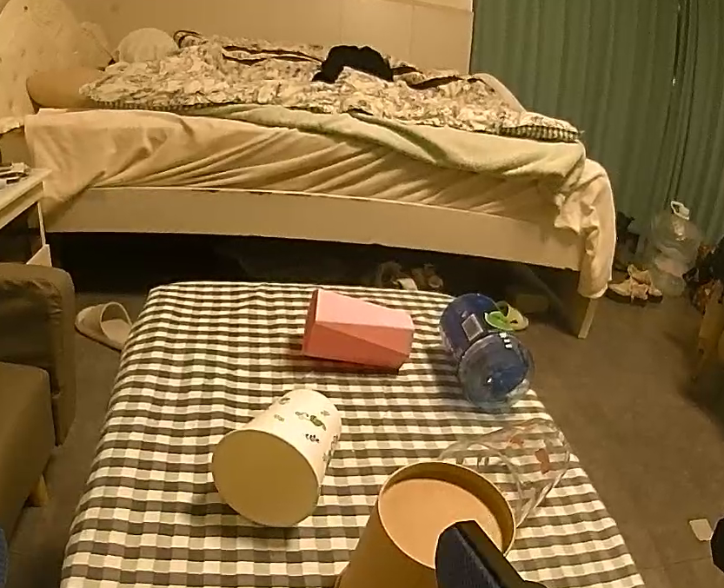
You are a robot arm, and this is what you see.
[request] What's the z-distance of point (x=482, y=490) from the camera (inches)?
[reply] Depth: 10.5 inches.
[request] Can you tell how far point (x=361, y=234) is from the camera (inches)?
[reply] Roughly 61.6 inches from the viewpoint.
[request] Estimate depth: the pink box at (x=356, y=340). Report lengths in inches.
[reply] 18.8 inches.
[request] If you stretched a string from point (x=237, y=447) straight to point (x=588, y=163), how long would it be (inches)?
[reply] Around 65.1 inches.
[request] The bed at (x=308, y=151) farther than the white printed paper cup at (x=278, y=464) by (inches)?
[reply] By about 45.9 inches.
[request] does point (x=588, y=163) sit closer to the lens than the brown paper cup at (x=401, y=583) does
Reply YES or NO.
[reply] NO
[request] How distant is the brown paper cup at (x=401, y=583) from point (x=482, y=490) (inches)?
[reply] ~2.7 inches
